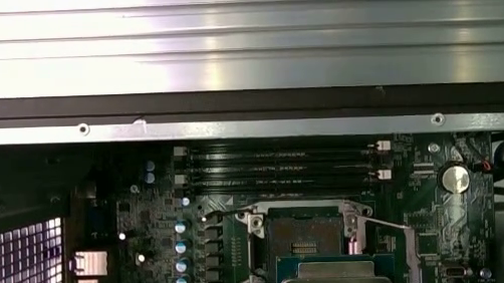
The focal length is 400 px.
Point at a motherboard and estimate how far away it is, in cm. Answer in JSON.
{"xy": [214, 217], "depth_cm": 29.9}
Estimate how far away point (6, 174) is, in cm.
18.9
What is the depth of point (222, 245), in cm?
29.9
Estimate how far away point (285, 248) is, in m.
0.296
